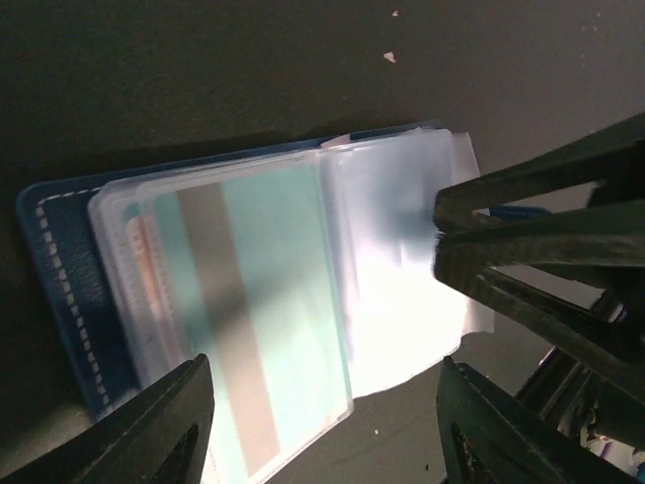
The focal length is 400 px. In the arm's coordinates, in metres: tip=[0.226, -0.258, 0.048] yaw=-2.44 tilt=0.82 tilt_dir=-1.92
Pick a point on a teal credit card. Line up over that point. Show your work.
Teal credit card: at (243, 247)
Going straight down, the gripper lands at: (248, 346)
Offset right in the image ~ -0.001 m
Offset up in the image ~ 0.031 m
Image right, in the arm's axes = (cos(yaw), sin(yaw)) = (cos(-2.44), sin(-2.44)) = (-0.764, -0.645)
Image up, in the arm's axes = (-sin(yaw), cos(yaw)) = (0.645, -0.764)
Move = offset right * image right + offset up * image up = -0.001 * (-0.764, -0.645) + 0.031 * (0.645, -0.764) = (0.021, -0.023) m
Goal = tip + move = (0.226, -0.258) + (0.021, -0.023) = (0.247, -0.281) m
Distance to move = sqrt(0.021**2 + (-0.023)**2) = 0.031 m
Lined up before the move (within 0.02 m)? 0.031 >= 0.02, so no
